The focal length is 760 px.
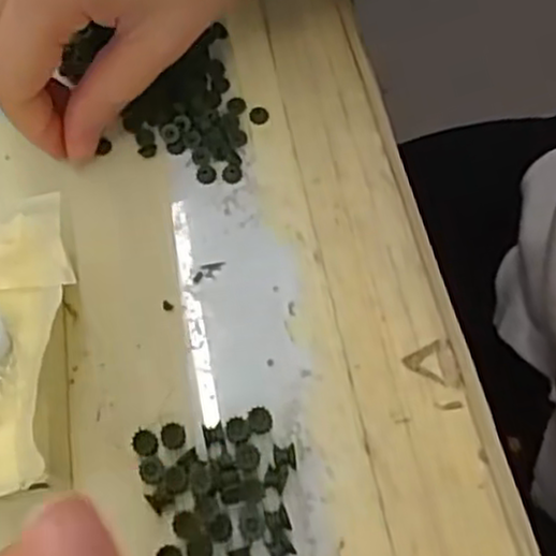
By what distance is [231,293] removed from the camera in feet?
0.85

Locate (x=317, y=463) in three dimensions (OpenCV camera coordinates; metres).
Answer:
(0.010, 0.054, 0.245)

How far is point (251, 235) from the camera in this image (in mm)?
269

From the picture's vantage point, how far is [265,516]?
0.23 meters

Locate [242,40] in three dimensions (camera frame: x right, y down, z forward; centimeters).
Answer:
(-1.4, -9.4, 29.1)

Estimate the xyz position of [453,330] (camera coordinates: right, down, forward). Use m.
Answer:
(0.054, 0.015, 0.260)

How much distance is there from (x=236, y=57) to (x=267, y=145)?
4.0cm

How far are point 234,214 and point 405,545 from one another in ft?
0.38

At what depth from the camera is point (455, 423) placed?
9.85 inches

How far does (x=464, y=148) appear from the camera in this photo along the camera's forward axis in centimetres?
55.3

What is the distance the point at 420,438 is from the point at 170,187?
0.382ft

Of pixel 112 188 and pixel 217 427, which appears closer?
pixel 217 427

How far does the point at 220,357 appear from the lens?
253 millimetres

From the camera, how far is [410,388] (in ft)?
0.83

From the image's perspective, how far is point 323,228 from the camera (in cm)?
27.0

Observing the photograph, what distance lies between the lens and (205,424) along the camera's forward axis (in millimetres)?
244

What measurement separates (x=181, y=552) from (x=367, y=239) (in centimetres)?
11.5

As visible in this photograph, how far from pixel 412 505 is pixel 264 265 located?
3.33 inches
